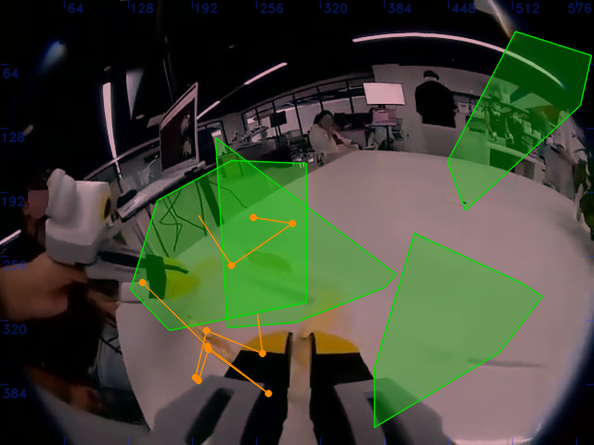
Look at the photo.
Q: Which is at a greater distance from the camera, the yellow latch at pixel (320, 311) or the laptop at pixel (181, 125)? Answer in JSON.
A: {"estimate": "laptop"}
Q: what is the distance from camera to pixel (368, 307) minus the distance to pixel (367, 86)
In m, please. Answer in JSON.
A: {"estimate_m": -1.80}
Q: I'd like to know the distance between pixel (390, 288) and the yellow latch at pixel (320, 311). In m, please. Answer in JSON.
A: {"estimate_m": 0.08}
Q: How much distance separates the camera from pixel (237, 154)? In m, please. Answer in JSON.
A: {"estimate_m": 3.62}
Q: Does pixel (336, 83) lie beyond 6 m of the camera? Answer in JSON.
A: {"estimate": false}
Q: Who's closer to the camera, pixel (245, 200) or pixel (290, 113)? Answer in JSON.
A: {"estimate": "pixel (245, 200)"}
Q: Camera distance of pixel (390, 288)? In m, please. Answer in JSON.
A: {"estimate_m": 0.20}
